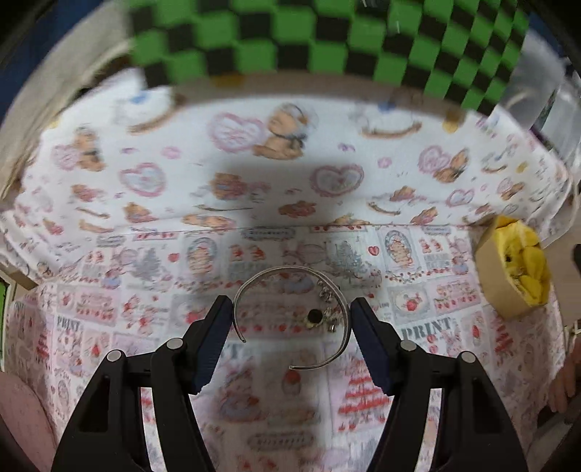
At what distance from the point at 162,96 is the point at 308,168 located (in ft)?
0.317

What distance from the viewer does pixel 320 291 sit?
168mm

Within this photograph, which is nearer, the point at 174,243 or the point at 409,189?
the point at 409,189

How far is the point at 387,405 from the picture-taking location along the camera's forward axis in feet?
0.394

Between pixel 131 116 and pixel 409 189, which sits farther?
pixel 409 189

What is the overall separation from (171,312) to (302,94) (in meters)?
0.169

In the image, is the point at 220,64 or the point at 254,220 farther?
the point at 254,220

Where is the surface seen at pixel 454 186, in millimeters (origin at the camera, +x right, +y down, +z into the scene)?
(144, -49, 151)

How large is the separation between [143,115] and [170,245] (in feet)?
0.403

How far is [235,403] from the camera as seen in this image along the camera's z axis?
0.387 ft

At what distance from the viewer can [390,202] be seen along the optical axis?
0.554ft

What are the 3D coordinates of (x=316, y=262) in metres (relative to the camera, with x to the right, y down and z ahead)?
(0.022, 0.016, 0.180)

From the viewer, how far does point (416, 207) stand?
0.176 meters

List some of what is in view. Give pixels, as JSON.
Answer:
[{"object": "bangle", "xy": [291, 312]}]

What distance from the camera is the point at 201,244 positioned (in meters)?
0.183

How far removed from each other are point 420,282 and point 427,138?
0.403ft

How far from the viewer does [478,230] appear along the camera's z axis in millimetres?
209

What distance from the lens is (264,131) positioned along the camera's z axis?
0.355 feet
